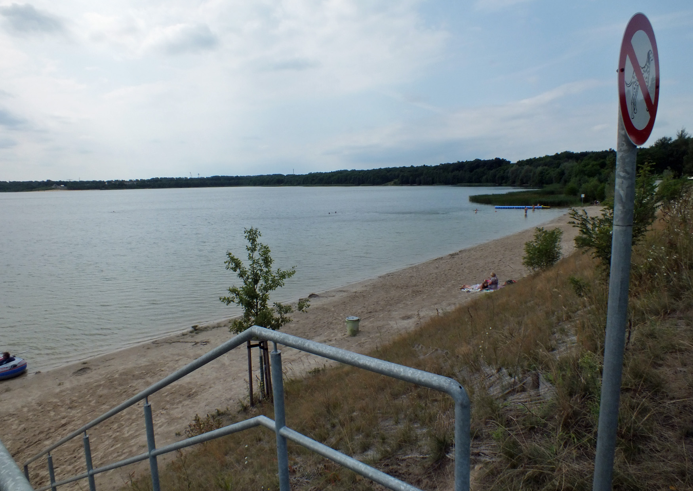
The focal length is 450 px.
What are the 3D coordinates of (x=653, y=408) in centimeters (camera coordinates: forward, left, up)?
(322, -220, -117)

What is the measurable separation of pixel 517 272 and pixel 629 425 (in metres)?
20.6

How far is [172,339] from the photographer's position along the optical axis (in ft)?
54.7

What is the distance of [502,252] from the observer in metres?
31.2

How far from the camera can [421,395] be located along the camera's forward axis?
4988 mm

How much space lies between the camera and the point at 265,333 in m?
2.22

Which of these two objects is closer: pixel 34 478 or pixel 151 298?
pixel 34 478

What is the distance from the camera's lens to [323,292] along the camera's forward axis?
2267 centimetres

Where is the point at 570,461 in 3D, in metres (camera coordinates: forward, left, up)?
(3.00, -1.50, -1.44)

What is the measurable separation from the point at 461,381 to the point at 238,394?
7422mm

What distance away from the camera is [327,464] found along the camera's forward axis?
4.20 meters

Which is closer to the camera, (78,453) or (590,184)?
(78,453)

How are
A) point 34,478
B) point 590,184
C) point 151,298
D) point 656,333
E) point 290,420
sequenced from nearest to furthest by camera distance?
point 656,333 < point 290,420 < point 34,478 < point 151,298 < point 590,184

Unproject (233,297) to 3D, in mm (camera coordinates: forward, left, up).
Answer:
(10391, 2614, -1204)

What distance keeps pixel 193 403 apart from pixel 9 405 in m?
5.82

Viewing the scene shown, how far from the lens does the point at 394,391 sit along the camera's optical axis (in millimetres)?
5441

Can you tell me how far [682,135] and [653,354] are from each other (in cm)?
4497

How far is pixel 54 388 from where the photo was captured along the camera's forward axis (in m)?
13.0

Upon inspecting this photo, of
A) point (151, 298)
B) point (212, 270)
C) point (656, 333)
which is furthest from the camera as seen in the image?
point (212, 270)

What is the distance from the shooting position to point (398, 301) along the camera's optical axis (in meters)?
19.5

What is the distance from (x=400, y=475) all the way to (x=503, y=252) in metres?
29.4

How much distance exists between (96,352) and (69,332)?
3.24m

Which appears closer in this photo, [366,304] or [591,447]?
[591,447]
